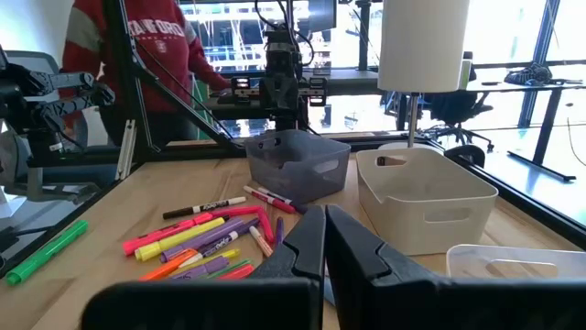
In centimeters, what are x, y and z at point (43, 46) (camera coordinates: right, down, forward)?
(-187.0, -87.2, 216.1)

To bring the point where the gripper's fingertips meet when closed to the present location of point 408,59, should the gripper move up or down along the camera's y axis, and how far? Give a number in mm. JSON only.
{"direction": "up", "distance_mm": 209}

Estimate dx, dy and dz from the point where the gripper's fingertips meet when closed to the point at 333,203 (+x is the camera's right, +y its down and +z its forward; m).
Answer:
(0.050, 0.046, 0.400)

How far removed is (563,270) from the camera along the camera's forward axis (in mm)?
247

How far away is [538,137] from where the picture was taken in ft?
9.509

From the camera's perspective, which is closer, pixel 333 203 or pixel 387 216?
pixel 387 216

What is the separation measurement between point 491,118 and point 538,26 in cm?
96.3

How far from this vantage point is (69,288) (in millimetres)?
335

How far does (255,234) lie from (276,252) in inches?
14.20

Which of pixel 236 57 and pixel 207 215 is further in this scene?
pixel 236 57

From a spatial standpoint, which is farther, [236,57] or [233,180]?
[236,57]

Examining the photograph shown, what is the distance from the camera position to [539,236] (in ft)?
1.300

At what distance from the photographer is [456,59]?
0.531 metres

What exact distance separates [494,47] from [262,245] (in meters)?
3.558

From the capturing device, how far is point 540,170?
2.789 meters

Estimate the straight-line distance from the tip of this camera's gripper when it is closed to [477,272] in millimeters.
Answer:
224

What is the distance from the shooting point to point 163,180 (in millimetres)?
632

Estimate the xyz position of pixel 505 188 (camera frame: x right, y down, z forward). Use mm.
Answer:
(347, 38, 494)

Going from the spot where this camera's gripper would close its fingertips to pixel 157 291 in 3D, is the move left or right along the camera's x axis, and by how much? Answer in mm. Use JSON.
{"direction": "left", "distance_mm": 27}

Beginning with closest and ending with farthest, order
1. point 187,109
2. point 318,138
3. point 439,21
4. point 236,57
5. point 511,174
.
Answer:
point 439,21 < point 318,138 < point 187,109 < point 511,174 < point 236,57

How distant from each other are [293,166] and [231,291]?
1.446 feet

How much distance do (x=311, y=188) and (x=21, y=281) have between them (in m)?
0.395

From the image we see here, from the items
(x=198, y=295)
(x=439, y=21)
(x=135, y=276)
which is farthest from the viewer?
(x=439, y=21)

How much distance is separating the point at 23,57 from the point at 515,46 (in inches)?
155.07

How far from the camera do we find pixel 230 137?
2.500ft

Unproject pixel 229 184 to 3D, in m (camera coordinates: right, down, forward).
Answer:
(-0.138, 0.039, 0.596)

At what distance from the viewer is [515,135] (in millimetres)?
3321
